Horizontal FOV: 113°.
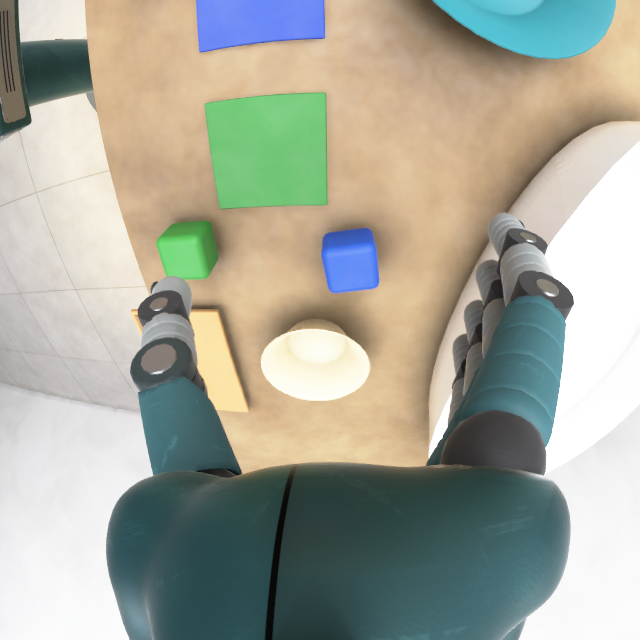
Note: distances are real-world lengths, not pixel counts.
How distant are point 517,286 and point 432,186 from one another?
247 mm

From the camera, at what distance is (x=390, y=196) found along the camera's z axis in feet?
0.959

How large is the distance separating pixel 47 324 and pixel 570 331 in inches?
101.19

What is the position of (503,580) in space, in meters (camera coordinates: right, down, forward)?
(0.020, 0.029, 0.023)

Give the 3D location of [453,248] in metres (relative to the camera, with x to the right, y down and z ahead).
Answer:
(0.145, -0.077, 0.324)

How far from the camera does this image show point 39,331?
1710mm

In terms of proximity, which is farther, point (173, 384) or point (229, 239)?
point (229, 239)

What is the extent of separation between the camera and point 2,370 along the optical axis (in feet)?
7.095

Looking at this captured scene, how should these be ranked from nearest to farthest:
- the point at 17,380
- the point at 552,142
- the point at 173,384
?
the point at 173,384 → the point at 552,142 → the point at 17,380

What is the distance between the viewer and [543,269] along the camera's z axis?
0.078m

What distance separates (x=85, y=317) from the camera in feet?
5.222

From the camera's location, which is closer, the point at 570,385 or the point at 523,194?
the point at 523,194

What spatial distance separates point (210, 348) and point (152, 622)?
416 mm

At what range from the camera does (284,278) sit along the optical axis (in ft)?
1.185

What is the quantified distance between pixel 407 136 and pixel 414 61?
72 millimetres

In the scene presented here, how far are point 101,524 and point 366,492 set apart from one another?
2485mm

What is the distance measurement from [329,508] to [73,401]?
3237 mm

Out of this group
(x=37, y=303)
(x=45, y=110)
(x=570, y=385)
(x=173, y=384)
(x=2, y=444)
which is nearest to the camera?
(x=173, y=384)

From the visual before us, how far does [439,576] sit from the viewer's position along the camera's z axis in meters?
0.023

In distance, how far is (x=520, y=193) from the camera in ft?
0.898

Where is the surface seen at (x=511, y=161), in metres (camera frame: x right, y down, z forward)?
(0.189, -0.156, 0.253)

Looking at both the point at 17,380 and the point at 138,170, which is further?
the point at 17,380

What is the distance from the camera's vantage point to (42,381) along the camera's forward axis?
7.077 feet
